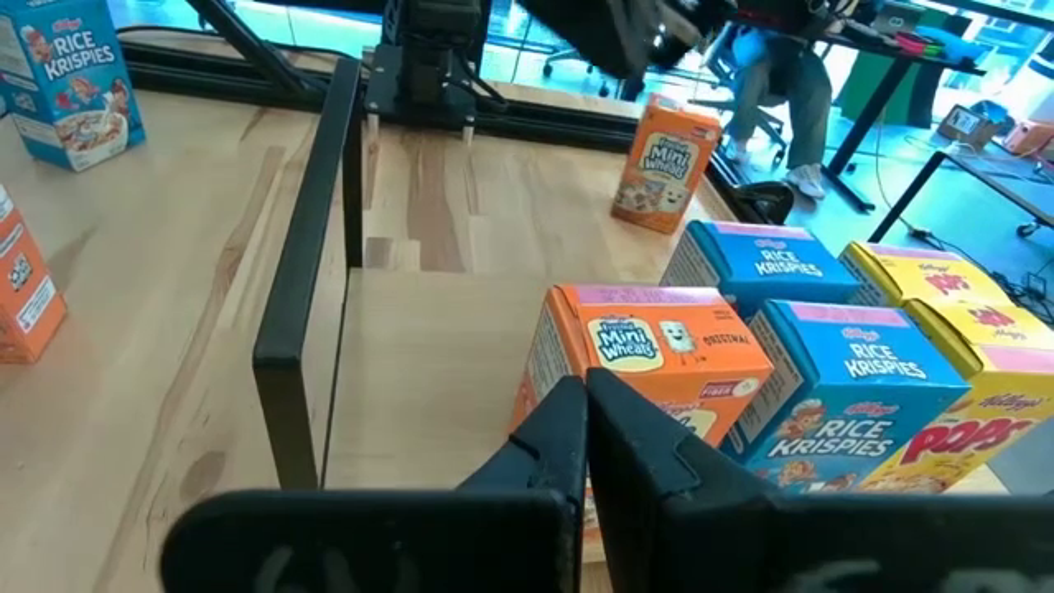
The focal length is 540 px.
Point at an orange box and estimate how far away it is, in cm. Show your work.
Location: (679, 132)
Opposite edges: (643, 227), (688, 106)
Size in pixels = √((688 - 643)² + (227 - 106)²) = 129 px
Physical size ≈ 12.6 cm
Distance = focal length · physical size / size in pixels = 540 · 12.6 / 129 = 52.7 cm
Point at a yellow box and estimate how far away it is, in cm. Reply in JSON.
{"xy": [993, 338], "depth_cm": 22.6}
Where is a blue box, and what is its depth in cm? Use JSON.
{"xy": [63, 73], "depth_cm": 39.9}
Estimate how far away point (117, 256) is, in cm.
38.0
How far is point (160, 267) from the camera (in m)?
0.38
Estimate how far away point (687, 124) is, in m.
0.50
